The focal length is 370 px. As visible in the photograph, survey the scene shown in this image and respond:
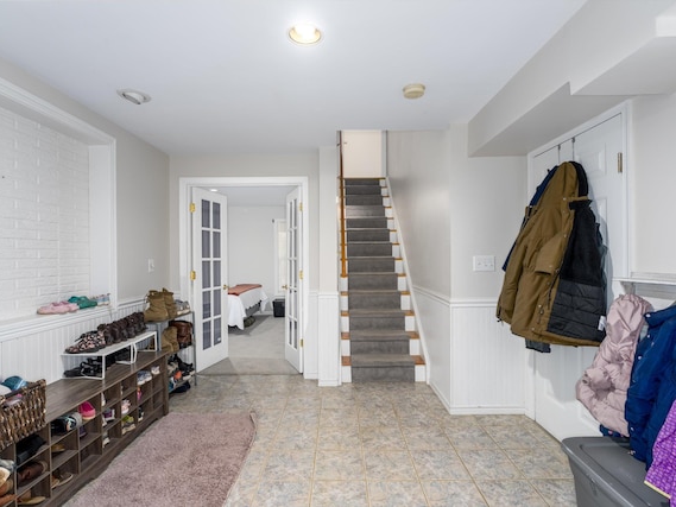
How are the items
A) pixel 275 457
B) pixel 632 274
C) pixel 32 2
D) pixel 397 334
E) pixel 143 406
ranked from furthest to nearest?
pixel 397 334
pixel 143 406
pixel 275 457
pixel 632 274
pixel 32 2

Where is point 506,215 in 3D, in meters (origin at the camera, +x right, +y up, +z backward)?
(1.33, 0.30, -2.91)

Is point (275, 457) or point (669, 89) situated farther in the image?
point (275, 457)

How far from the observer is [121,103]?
2.51 metres

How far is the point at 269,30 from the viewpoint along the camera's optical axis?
1704 mm

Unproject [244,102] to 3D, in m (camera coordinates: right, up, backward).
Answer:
(-0.64, 1.03, -2.50)

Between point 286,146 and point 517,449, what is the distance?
3.04 m

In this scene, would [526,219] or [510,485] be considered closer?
[510,485]

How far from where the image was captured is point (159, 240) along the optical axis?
3557 millimetres

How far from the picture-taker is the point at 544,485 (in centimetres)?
205

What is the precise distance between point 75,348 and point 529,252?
114 inches

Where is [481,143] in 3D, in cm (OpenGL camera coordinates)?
(103, 79, -264)

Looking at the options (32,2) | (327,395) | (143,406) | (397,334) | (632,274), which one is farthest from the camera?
(397,334)

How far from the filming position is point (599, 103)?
1.92m

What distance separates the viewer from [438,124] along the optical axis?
2.92 meters

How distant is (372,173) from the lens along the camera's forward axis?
22.0 feet

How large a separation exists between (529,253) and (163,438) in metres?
2.73

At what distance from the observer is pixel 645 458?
1444 mm

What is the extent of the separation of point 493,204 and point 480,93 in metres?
0.89

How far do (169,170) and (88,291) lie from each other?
60.6 inches

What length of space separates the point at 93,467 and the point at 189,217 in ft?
7.79

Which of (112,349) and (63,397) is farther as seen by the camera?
(112,349)

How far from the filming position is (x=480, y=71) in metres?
2.10
